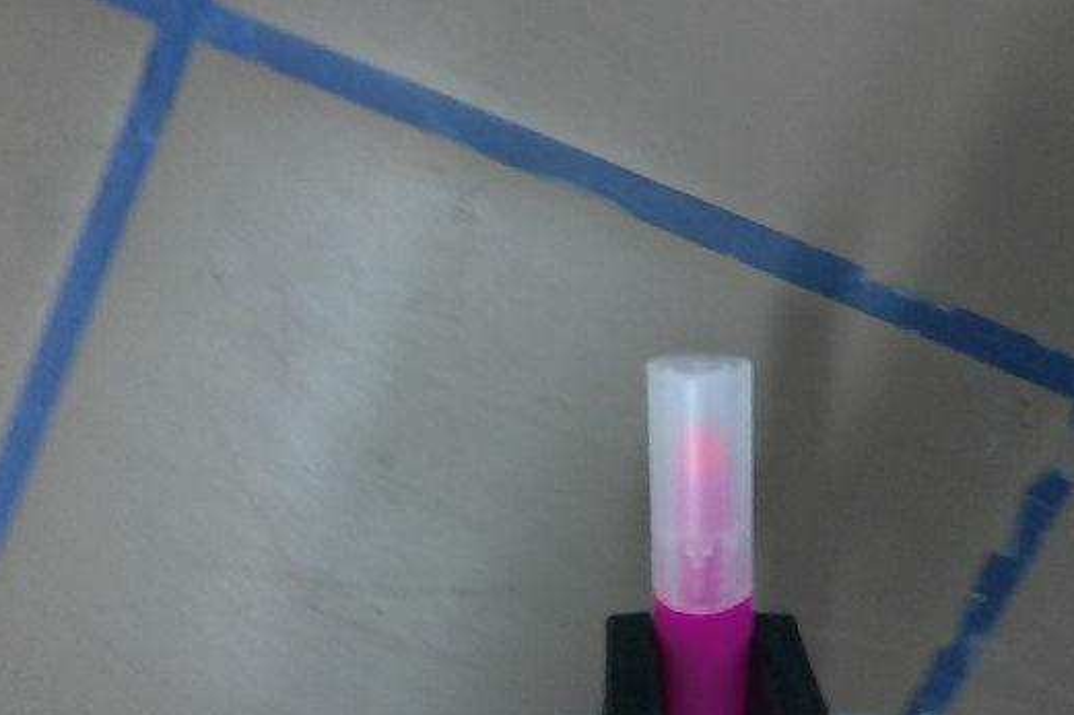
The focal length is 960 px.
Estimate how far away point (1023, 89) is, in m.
0.223
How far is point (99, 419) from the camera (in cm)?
24.6
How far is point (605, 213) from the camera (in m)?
0.232
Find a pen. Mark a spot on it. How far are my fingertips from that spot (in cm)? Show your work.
Where the fingertips would meet: pixel (700, 674), depth ≈ 16.0 cm
Pen: pixel (699, 394), depth ≈ 13.9 cm
Forward = object depth − fingertip depth = 13.9 − 16.0 = -2.1 cm
Right of the fingertips ≈ -0.2 cm
Down from the fingertips ≈ -4.8 cm
Total distance = √(forward² + right² + down²) = √((-2.1)² + (-0.2)² + (-4.8)²) = 5.2 cm
